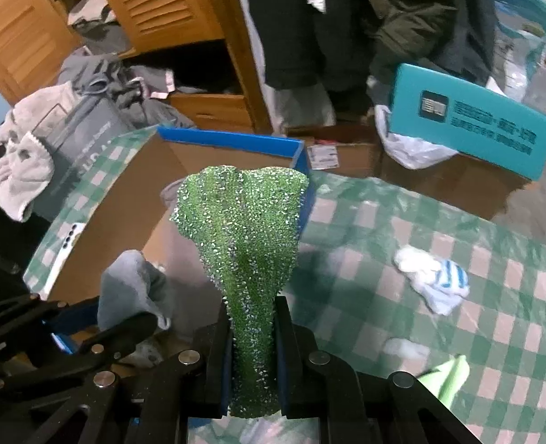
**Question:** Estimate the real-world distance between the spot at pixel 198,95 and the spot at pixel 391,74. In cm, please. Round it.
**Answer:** 69

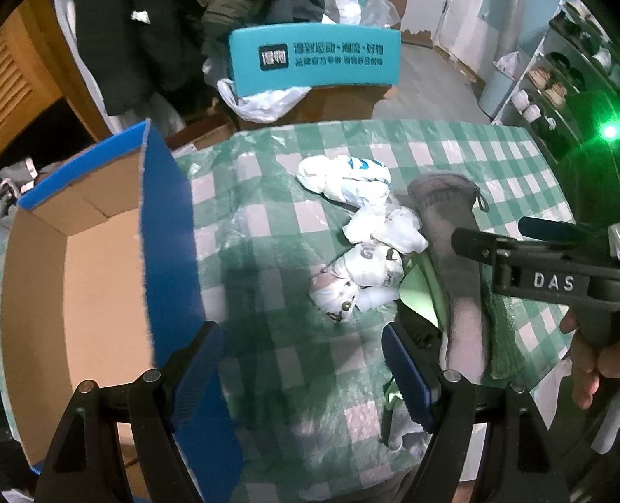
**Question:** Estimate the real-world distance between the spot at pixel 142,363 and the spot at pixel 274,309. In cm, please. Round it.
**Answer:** 16

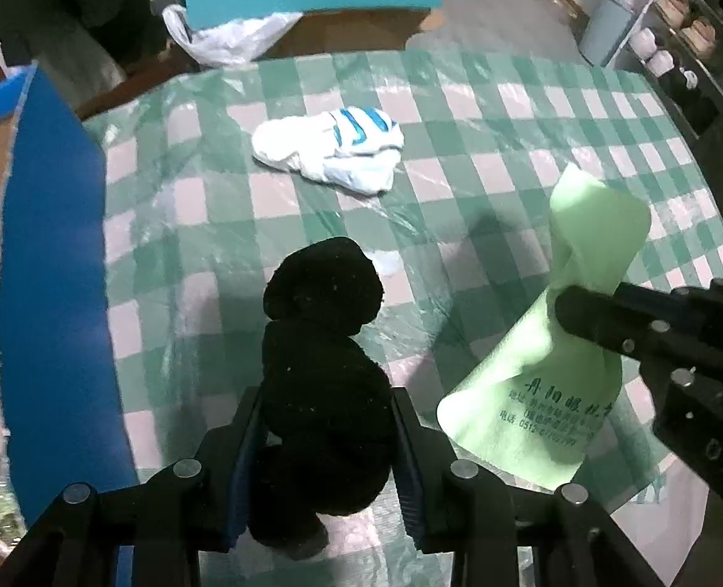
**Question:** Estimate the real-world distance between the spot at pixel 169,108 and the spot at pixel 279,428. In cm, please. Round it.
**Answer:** 25

